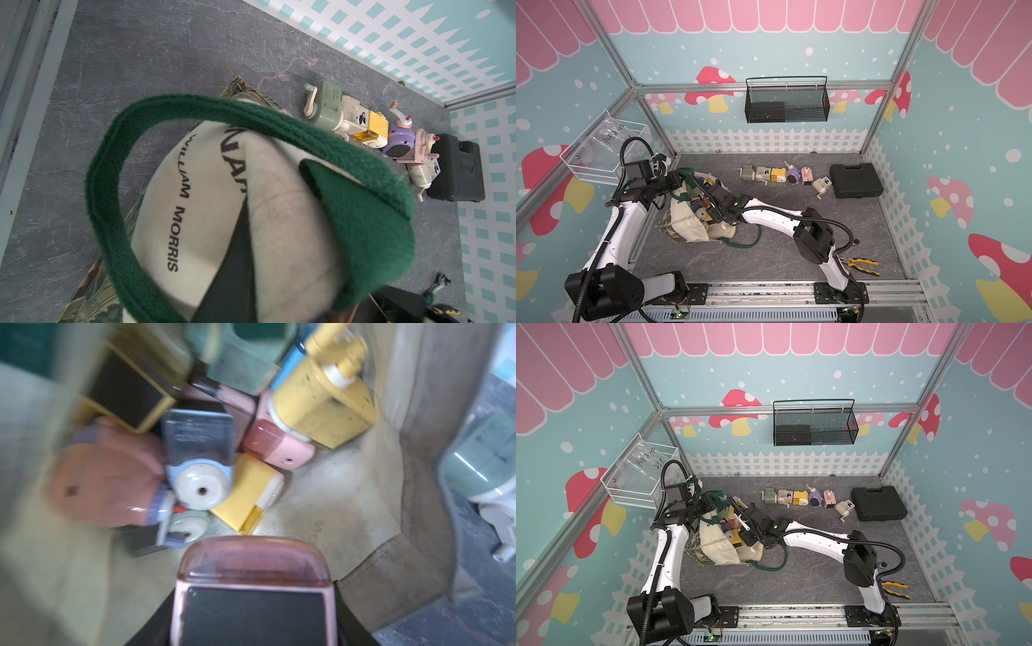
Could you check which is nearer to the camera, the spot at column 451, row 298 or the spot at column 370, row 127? The spot at column 370, row 127
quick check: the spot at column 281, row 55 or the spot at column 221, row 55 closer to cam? The spot at column 221, row 55
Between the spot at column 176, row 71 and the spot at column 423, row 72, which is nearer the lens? The spot at column 176, row 71
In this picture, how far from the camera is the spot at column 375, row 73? 20.6 inches
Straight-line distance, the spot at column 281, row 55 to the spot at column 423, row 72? 20.6 inches
